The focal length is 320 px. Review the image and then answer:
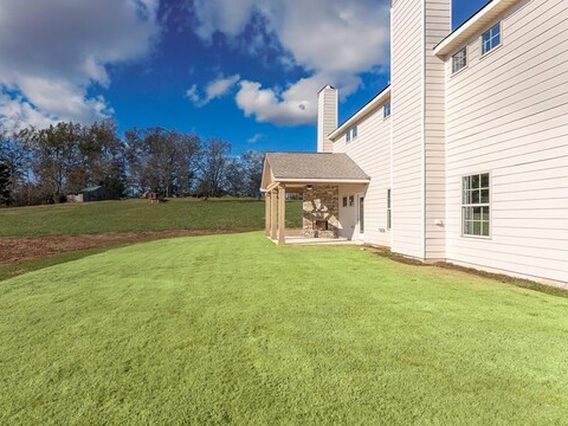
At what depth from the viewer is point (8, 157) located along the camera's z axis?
46.5 meters

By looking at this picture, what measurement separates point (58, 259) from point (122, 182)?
48.9 meters

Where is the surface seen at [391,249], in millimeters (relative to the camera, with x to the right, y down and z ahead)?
(3122, 1074, 10000)

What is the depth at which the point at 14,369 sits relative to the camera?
254 centimetres

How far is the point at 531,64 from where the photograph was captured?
620 cm

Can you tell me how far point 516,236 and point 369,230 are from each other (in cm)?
573

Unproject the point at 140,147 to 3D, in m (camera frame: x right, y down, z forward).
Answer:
(-26.61, -12.09, 56.95)

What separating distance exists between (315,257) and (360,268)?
6.02ft

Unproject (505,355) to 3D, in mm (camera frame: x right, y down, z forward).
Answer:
(1959, 1275, 3116)

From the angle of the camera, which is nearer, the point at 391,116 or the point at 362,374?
the point at 362,374

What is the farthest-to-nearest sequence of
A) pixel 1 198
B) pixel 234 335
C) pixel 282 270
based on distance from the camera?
1. pixel 1 198
2. pixel 282 270
3. pixel 234 335

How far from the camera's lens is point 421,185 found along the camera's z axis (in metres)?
8.32

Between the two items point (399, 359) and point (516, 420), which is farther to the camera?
point (399, 359)

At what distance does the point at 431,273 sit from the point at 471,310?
8.32 feet

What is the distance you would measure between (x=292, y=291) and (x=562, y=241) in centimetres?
442

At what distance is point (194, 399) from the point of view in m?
2.24

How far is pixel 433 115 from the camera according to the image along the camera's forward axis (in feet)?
27.3

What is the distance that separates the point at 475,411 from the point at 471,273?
17.6 feet

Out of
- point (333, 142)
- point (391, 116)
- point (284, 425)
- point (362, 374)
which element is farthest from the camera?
point (333, 142)

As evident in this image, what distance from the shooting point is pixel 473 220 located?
7577 mm

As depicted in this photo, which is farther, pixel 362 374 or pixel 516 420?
pixel 362 374

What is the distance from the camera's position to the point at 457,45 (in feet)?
26.0

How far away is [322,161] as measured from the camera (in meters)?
13.8
